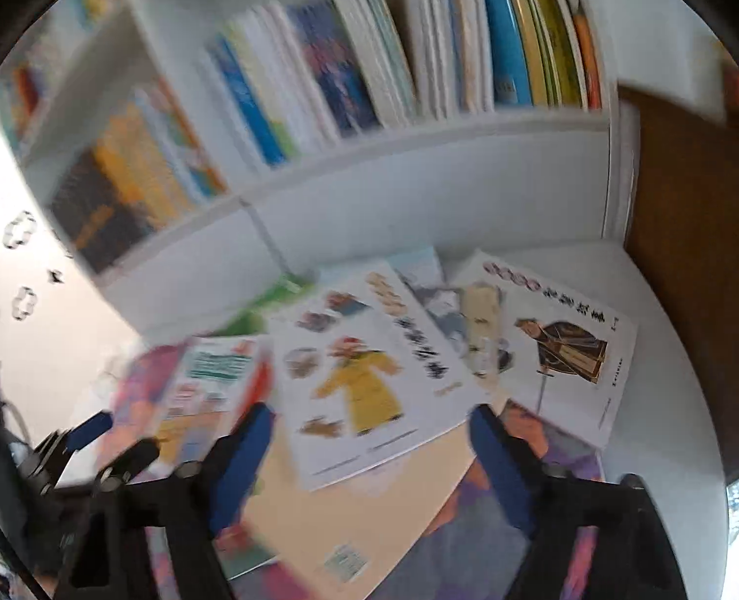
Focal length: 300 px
distance the white bookshelf located at (413, 132) to the cream book located at (364, 509): 0.37 metres
camera range to the cream book located at (364, 509): 0.19 metres
deeper object, the white bookshelf located at (413, 132) vs the surface at (248, 257): the surface at (248, 257)
depth reading for the surface at (567, 309): 0.28 metres
distance between the surface at (200, 478) and the surface at (508, 481): 0.09 metres
direct distance the surface at (567, 309)–the surface at (611, 310): 0.06 metres
the surface at (508, 481) distance to camera: 0.07 metres
excess range of the surface at (227, 146) relative to the surface at (611, 310): 0.08 metres
